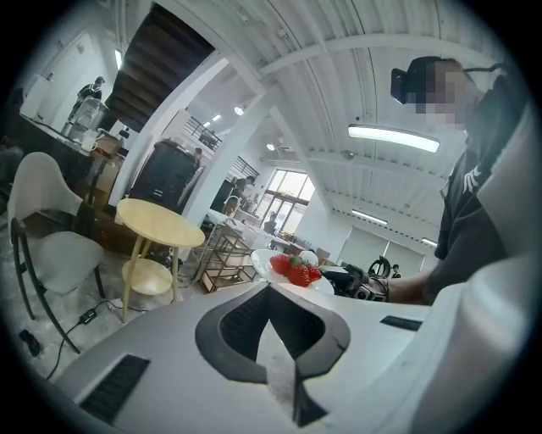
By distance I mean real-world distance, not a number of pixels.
The estimated distance from point (202, 206) to point (324, 150) is 2.5 meters.
Looking through the camera, point (174, 295) is about 0.7 meters away.
Relative to the camera, point (324, 150) sits at a depth of 2.4 meters.
Point (290, 171) lies at roughly 6.2 meters from the camera.
Along the depth axis, point (280, 181) lies beyond point (229, 203) by 4.5 meters.
